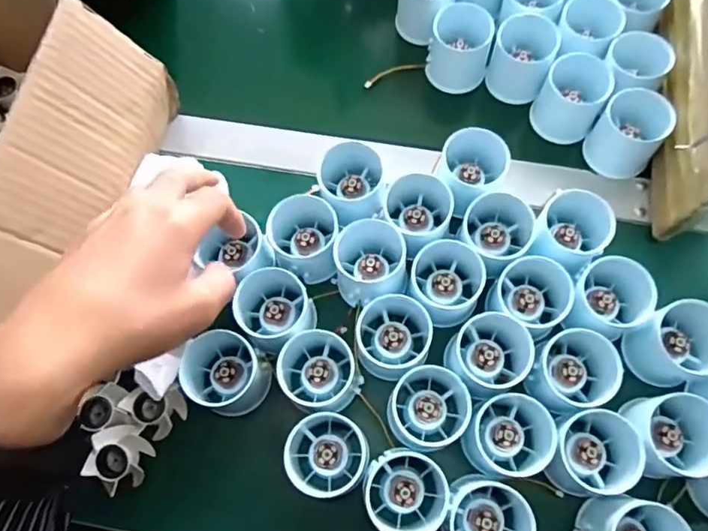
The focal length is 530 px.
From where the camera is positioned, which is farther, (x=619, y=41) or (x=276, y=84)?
(x=276, y=84)

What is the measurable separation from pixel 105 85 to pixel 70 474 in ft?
0.905

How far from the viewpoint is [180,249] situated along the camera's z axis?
0.286 meters

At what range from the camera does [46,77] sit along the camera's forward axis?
36.6 centimetres

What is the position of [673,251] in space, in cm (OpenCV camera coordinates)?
(26.1, -1.1, 43.0)

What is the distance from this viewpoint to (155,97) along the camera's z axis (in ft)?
1.427

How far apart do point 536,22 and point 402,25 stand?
0.409 feet

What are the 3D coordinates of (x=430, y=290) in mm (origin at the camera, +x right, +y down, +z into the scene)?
(58, 19, 402)

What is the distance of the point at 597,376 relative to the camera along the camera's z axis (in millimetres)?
385

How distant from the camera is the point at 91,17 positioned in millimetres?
394

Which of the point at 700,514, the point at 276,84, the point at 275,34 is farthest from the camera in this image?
the point at 276,84

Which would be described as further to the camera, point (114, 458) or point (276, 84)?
point (276, 84)

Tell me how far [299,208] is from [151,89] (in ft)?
0.491

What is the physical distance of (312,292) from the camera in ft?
1.387

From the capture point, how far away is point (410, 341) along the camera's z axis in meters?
0.389

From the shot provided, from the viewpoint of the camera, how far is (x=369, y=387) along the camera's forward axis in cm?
39.2

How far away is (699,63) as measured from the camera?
40.2cm

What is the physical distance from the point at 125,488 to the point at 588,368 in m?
0.344

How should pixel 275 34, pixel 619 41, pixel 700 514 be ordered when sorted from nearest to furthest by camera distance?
pixel 700 514
pixel 619 41
pixel 275 34

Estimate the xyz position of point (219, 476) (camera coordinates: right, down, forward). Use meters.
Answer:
(-0.103, 0.162, 0.407)

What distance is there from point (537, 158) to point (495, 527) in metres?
0.355

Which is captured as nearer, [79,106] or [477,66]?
[79,106]

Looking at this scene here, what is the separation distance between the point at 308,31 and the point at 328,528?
77.2cm
